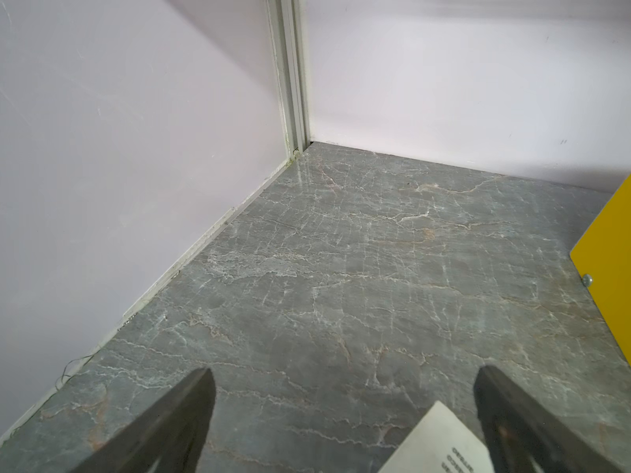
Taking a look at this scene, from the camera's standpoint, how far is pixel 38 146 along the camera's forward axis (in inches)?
8.05

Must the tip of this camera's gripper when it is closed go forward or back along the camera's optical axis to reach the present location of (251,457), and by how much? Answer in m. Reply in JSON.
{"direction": "forward", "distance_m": 0.072}

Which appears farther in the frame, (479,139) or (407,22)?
(479,139)

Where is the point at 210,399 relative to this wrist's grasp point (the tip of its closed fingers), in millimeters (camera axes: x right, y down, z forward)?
(-45, 5, 5)

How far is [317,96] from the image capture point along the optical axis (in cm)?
44.5

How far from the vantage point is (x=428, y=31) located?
1.081 ft

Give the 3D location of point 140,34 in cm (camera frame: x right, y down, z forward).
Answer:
(-15.0, -16.4, 24.3)

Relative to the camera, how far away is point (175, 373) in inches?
8.21

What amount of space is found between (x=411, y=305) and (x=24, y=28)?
326 millimetres

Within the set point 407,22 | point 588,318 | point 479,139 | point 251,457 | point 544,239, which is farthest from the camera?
point 479,139

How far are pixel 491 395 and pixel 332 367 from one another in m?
0.132

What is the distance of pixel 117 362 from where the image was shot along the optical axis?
0.222 metres

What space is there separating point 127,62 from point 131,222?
0.130 m

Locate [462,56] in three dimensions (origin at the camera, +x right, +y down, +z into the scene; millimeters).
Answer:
(192, -219, 327)

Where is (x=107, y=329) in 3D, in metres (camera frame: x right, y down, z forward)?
(-0.187, 0.079, 0.261)

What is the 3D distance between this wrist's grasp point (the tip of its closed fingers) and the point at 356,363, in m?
0.112

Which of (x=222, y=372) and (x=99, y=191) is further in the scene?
(x=99, y=191)

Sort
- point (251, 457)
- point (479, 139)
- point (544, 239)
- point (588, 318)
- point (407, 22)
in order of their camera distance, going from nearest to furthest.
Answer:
point (251, 457) < point (588, 318) < point (544, 239) < point (407, 22) < point (479, 139)

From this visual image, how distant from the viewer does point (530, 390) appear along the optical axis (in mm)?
170

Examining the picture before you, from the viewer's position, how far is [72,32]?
0.206 m

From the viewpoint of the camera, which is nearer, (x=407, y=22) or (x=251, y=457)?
(x=251, y=457)

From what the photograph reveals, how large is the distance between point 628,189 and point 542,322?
118mm

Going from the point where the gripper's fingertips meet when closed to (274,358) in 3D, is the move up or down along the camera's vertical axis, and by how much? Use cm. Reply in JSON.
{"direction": "down", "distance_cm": 3.7}

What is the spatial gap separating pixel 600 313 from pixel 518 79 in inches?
10.77

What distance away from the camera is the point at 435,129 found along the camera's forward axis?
391 millimetres

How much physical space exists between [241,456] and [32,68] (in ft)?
0.887

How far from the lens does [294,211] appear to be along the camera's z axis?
1.093 feet
